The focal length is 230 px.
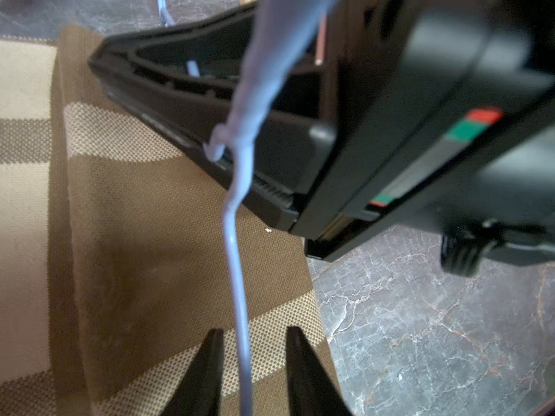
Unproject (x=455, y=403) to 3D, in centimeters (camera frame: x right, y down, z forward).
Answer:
(16.0, 16.6, 23.0)

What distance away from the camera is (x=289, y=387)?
92 mm

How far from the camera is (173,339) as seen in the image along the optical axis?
13.4cm

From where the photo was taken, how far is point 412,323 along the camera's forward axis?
0.231 metres

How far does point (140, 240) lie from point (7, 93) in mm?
127

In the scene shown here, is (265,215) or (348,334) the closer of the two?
(265,215)

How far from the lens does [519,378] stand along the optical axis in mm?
267

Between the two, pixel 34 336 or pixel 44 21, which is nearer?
pixel 34 336

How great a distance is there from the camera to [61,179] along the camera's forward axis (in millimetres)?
138

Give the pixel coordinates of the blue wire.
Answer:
(237, 280)

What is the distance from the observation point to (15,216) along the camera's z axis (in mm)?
125

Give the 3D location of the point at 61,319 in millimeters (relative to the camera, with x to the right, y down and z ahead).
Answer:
(-126, 61, 125)

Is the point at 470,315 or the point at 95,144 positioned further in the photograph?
the point at 470,315

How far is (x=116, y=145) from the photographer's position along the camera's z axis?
0.456 feet

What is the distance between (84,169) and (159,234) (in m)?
0.056

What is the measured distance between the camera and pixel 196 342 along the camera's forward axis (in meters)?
0.139

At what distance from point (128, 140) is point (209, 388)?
0.464ft

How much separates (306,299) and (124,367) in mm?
117
